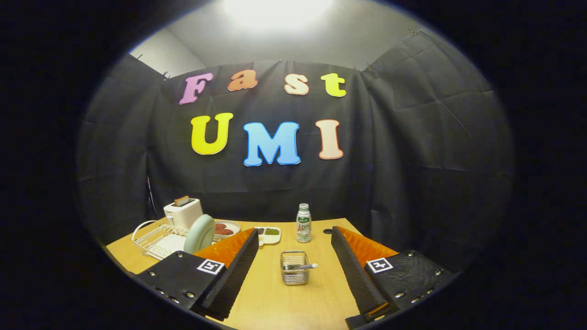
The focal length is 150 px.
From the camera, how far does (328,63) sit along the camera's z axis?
0.986m

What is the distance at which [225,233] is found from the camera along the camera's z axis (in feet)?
1.899

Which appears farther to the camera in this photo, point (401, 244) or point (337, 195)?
point (337, 195)

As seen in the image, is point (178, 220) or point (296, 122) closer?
point (178, 220)

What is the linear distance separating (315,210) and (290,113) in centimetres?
74.8

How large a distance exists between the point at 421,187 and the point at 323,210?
628 millimetres

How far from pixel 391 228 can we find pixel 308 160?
724mm

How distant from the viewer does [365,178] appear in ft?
3.112

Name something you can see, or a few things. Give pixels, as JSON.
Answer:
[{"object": "bench", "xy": [274, 302]}, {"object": "plate", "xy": [200, 233]}, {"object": "dish rack", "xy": [153, 241]}, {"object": "basket", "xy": [294, 274]}]

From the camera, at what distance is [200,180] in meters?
0.815

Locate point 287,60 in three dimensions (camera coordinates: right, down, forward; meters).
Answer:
(-0.088, -1.066, 0.930)

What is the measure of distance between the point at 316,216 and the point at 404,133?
2.659ft

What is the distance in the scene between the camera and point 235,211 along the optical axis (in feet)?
2.804

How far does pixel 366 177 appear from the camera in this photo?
0.948m

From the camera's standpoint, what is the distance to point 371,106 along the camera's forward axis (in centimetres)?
92.7

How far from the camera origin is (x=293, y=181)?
0.926m

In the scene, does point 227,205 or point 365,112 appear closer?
point 227,205

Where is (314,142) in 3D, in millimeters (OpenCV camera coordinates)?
(107, -213, 953)
